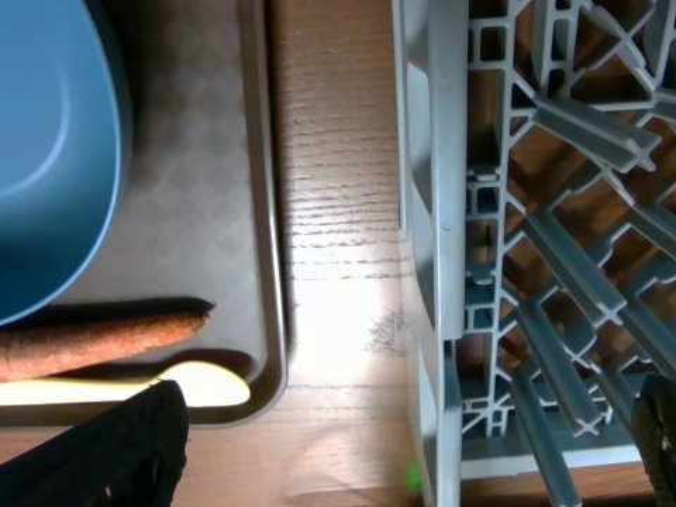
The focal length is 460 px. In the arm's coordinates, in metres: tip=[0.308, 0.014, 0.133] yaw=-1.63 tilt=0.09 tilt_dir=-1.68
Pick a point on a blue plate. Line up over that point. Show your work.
Blue plate: pixel (41, 86)
Where the gripper would land: (377, 198)
Offset right in the image ≈ -0.139 m
Offset up in the image ≈ 0.055 m
Image right, in the arm's axes = (cos(yaw), sin(yaw)) = (cos(-1.63), sin(-1.63)) = (-0.059, -0.998)
Image up, in the arm's axes = (-sin(yaw), cos(yaw)) = (0.998, -0.059)
Move = offset right · image right + offset up · image up = -0.139 · (-0.059, -0.998) + 0.055 · (0.998, -0.059) = (0.063, 0.135) m
Target = tip + move = (0.308, 0.014) + (0.063, 0.135) = (0.371, 0.149) m
Distance to move = √(0.063² + 0.135²) = 0.149 m
Lined up before the move (within 0.02 m)? 0.149 ≥ 0.02, so no
